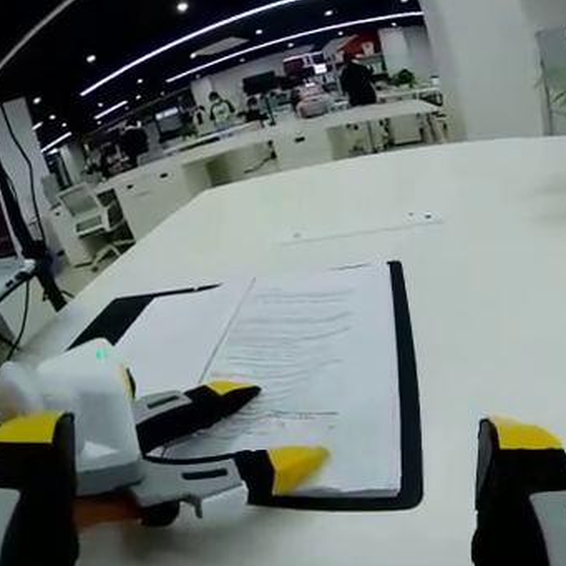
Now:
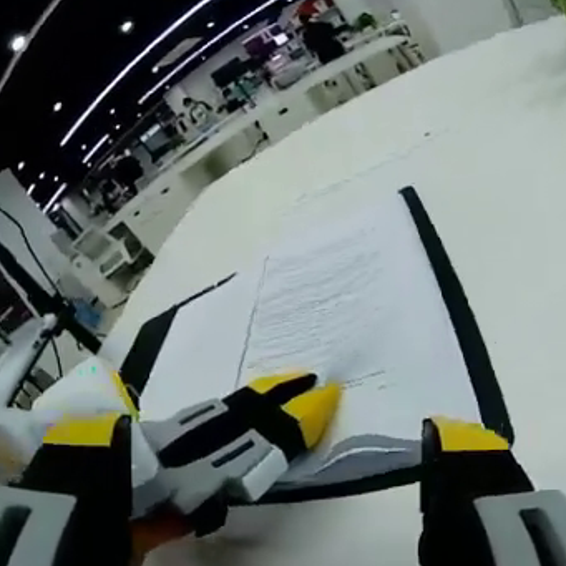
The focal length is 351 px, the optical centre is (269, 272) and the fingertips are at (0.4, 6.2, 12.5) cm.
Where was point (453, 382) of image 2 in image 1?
[388, 444]
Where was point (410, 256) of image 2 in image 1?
[381, 325]
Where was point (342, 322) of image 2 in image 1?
[307, 363]
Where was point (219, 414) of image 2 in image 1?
[183, 404]
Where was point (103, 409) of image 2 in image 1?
[97, 391]
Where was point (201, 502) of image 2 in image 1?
[158, 502]
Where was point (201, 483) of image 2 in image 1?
[164, 487]
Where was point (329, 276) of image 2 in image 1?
[304, 319]
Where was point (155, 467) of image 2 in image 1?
[136, 453]
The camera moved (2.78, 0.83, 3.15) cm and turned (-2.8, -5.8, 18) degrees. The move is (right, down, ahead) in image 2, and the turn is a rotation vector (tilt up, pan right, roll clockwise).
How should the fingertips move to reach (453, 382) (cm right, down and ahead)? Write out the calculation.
Same point in image 1: (388, 444)
Lens distortion: too large to triangulate
Depth ≈ 17.3 cm
Right of the camera ≈ 10.5 cm
Down from the camera ≈ 6.3 cm
From the fingertips = (right, down, depth) - fingertips = (10.5, 6.3, 17.3) - (0.4, 6.2, 12.5) = (10.1, 0.1, 4.8) cm
Between the fingers? no
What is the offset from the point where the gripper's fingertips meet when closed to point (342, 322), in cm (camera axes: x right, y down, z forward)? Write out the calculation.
Same point in image 1: (307, 363)
Lens distortion: small
With the camera's turn undone = (307, 363) rotated by (2.8, 5.8, -18) degrees = (366, 325)
Shift in x = 366 - 342 = 24 px
Pixels from centre = 366 - 269 = 97 px
Depth = (focal length * move right - pixels from centre * move ahead) / shift = (351 * 2.78 - 97 * 3.15) / 24 = (975.78 - 305.55) / 24 = 670.23 / 24 = 27.9 cm
Right of the camera ≈ 5.9 cm
Down from the camera ≈ 4.1 cm
From the fingertips = (right, down, depth) - fingertips = (5.9, 4.1, 27.9) - (0.4, 6.2, 12.5) = (5.5, -2.1, 15.4) cm
Between the fingers? no
